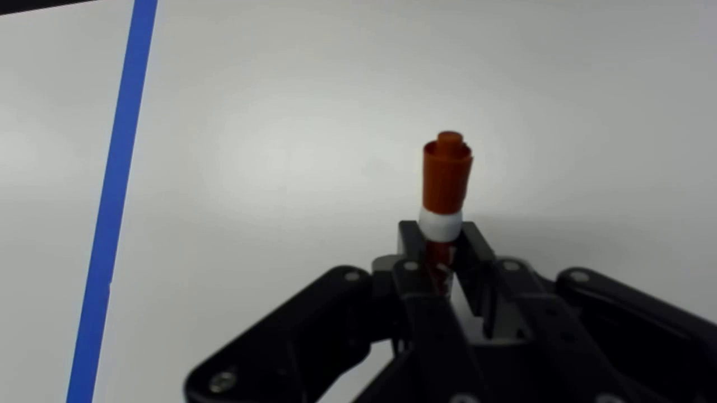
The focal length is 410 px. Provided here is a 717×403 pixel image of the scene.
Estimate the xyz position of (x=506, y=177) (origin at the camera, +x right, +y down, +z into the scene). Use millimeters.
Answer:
(76, -14, 217)

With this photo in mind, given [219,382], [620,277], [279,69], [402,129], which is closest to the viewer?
[219,382]

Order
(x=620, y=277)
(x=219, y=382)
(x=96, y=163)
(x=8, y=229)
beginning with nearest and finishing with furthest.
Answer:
(x=219, y=382), (x=620, y=277), (x=96, y=163), (x=8, y=229)

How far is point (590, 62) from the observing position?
21.1 cm

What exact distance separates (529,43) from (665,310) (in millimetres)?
164

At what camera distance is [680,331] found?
0.097 meters

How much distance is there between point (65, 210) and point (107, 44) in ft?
0.447

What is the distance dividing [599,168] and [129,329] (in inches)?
12.12

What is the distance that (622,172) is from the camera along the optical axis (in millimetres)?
199

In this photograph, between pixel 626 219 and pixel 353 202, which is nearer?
pixel 626 219

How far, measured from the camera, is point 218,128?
28.3 centimetres

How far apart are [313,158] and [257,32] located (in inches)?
4.06

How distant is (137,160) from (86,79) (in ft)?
0.311

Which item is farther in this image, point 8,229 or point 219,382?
point 8,229

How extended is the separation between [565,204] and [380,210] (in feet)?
0.316

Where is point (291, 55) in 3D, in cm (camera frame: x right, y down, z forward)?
(-4.6, -9.8, 27.2)

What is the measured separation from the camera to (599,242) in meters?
0.198

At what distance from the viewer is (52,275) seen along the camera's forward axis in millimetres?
315

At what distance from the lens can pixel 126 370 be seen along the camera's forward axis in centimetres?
28.0

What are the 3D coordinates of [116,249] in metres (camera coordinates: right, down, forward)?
(-0.177, 0.034, 0.298)

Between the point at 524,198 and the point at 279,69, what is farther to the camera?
the point at 279,69

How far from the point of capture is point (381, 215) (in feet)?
0.774

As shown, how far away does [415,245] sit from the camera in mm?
143
